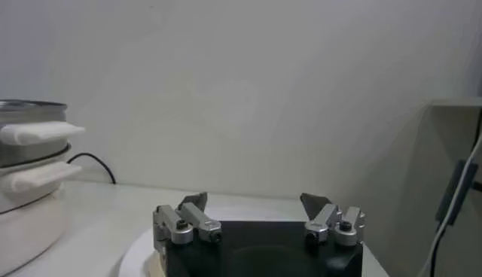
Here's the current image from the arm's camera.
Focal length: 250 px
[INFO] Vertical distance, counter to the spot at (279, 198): 0.0 cm.
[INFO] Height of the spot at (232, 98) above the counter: 24.7 cm.
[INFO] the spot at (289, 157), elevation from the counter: 10.8 cm.
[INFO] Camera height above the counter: 24.9 cm.
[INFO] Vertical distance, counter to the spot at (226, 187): 1.5 cm.
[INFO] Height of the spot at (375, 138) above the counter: 17.0 cm.
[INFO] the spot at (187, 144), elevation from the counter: 12.5 cm.
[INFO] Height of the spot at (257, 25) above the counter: 42.4 cm.
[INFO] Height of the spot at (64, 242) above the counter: 0.0 cm.
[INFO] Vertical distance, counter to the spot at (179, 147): 11.3 cm.
